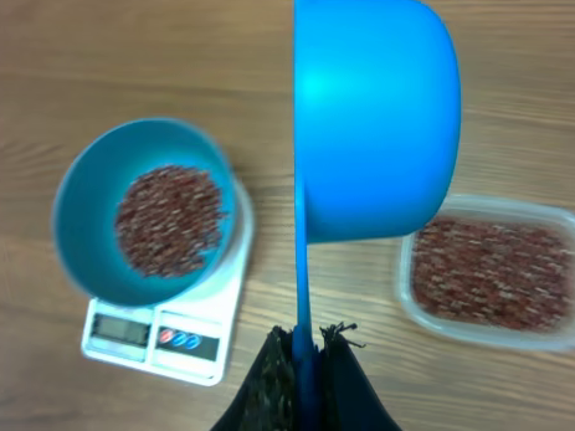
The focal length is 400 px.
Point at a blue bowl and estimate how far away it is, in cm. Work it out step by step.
Location: (154, 143)
Edge pixels: (83, 151), (205, 273)
Size in pixels = sqrt((205 - 83)**2 + (273 - 151)**2) = 173 px
True size ~ 15.8 cm
Distance from the camera = focal length * true size / size in pixels = 400 * 15.8 / 173 = 36.5 cm
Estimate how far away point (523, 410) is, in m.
0.37
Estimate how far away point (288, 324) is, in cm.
41.0
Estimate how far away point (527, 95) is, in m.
0.43
